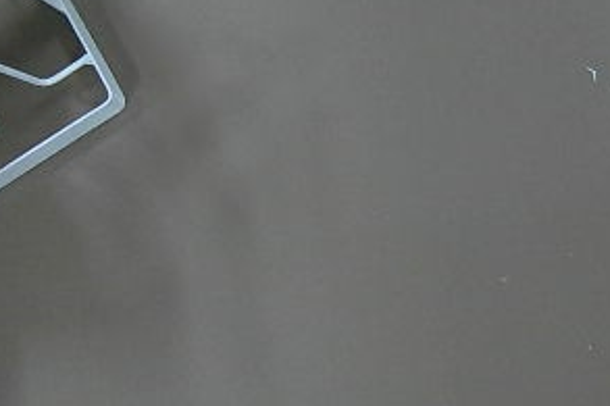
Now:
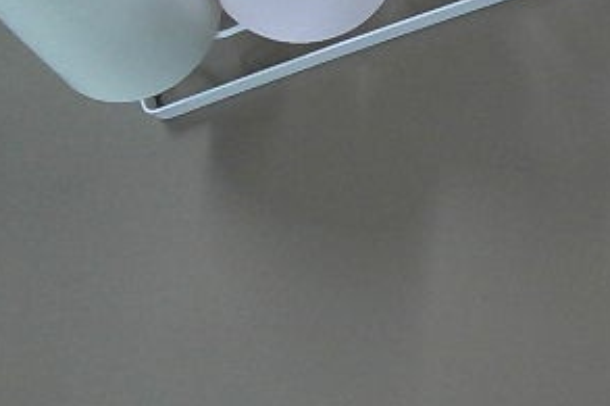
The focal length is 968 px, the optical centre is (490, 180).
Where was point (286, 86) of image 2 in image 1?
out of view
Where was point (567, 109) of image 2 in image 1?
[122, 245]
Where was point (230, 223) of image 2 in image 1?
out of view
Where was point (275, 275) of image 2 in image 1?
out of view
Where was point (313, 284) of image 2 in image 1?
out of view
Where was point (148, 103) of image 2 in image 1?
out of view
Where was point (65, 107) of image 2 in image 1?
out of view
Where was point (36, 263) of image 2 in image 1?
out of view
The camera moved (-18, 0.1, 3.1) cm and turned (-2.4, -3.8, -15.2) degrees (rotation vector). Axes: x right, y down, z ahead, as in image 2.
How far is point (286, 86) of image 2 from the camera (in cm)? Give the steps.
In image 1: out of view, so can't triangulate
Depth by eye: about 46.1 cm
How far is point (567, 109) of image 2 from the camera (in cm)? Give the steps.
In image 1: (122, 245)
Lens distortion: small
With the camera's turn undone = (122, 245) rotated by (2.4, 3.8, 15.2) degrees = (194, 116)
Parallax in x = 194 - 567 = -373 px
Pixels from centre = 194 - 490 = -296 px
Depth = (focal length * move right - pixels from centre * move ahead) / parallax = (968 * (-18) - (-296) * 3.1) / (-373) = (-17424 - (-917.6)) / (-373) = -16506.4 / (-373) = 44.3 cm
